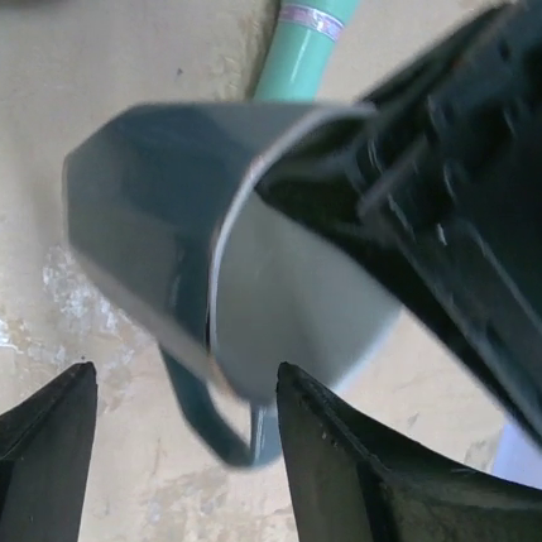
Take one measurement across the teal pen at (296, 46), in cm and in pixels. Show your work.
Actual span ≈ 3.3 cm
Edge pixels: (272, 39), (329, 56)
Span in the image = sqrt((329 - 272)^2 + (56 - 39)^2) = 59 px
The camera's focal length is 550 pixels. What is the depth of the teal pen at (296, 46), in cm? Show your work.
Depth = focal length * actual span / span in the image = 550 * 3.3 / 59 = 30.8 cm
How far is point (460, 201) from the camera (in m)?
0.10
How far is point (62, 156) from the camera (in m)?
0.29
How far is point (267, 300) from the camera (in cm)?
17.9
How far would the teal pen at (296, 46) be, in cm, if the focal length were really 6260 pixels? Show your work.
Depth = focal length * actual span / span in the image = 6260 * 3.3 / 59 = 350.1 cm
